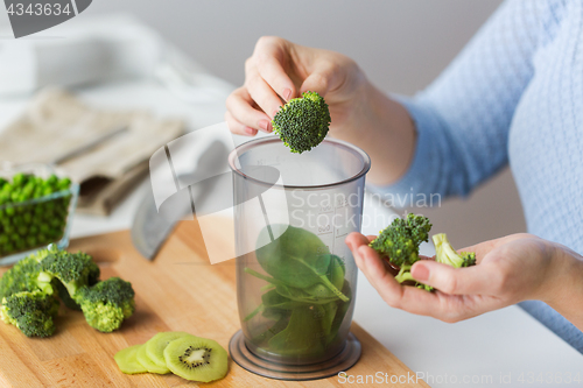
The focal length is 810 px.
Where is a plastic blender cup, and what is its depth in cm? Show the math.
Location: (295, 258)
Opposite edges: (293, 379), (297, 155)
Apparent span = √((297 - 293)² + (379 - 155)²) = 224 px
Physical span ≈ 14.8 cm
Distance from the camera = focal length · physical span / apparent span = 810 · 14.8 / 224 = 53.5 cm
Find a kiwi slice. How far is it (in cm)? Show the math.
Location: (196, 359)
Opposite edges: (164, 352), (227, 365)
Apparent span = √((227 - 164)² + (365 - 352)²) = 64 px
Physical span ≈ 4.3 cm
Distance from the camera = focal length · physical span / apparent span = 810 · 4.3 / 64 = 54.4 cm
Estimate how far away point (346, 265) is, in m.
0.540
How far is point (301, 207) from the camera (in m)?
0.513
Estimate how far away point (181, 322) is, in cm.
60.8
